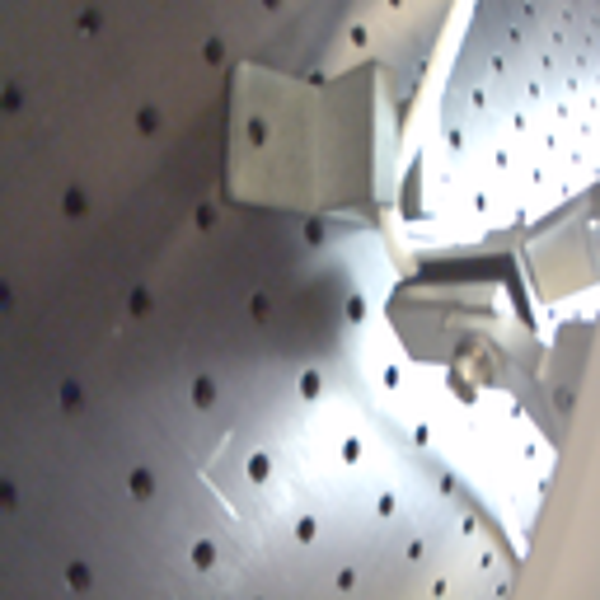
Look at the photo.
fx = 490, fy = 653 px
Q: Tell me how far into the scene the surface at (433,241) sits, measured from the camera. Roughly is fine. Reply in plain English.
A: Estimated at 18 cm.
Q: how far the surface at (433,241) from the surface at (302,138)
Roughly is fine. Reply in plain English.
A: I'd say 6 cm.
Q: how far away is the bracket @ (307,128) from the camera in this shot
Roughly is fine. Reply in plain English.
A: I'd estimate 14 cm.
Q: how far behind the surface at (91,147), depth-wise, is the surface at (302,138)? Roughly is fine. Reply in plain English.
A: By about 3 cm.
Q: Can you tell how far the surface at (44,232) is from the camera? Roughly is fine. Reply in plain English.
A: About 10 cm.
Q: Compare the surface at (405,578) with the surface at (161,180): which one is closer to the camera? Reply in plain English.
A: The surface at (161,180) is in front.
